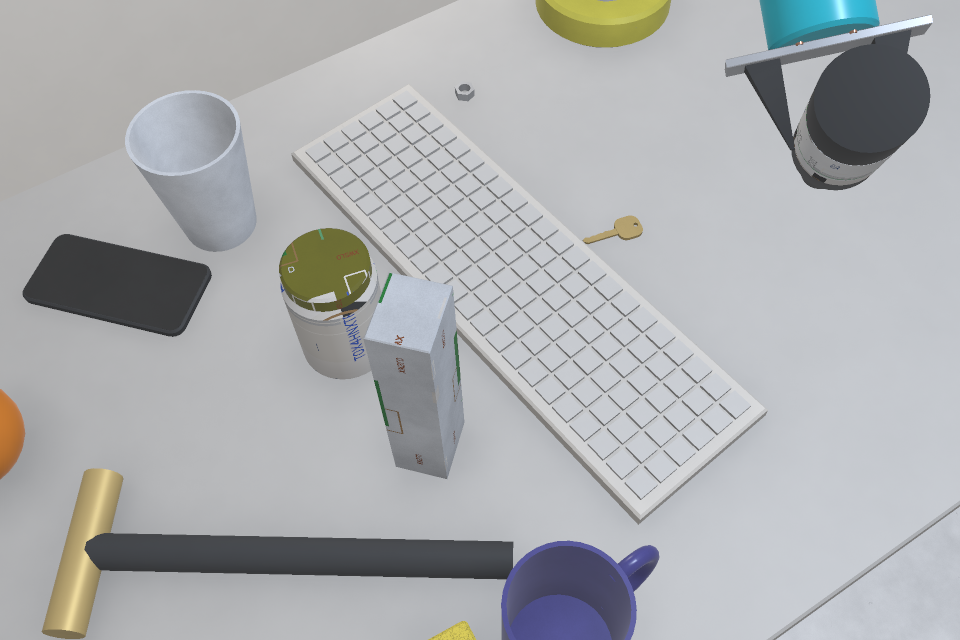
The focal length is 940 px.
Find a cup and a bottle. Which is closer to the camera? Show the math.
Cup: at (188, 145), depth ~ 76.5 cm
Bottle: at (859, 116), depth ~ 51.9 cm
Depths: 51.9 < 76.5
Closer to the camera: bottle
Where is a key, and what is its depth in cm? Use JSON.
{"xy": [620, 229], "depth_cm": 78.6}
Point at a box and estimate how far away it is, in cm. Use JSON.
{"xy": [417, 372], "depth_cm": 54.4}
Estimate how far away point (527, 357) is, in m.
0.708
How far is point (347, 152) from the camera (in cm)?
81.9
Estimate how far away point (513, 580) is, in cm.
53.7
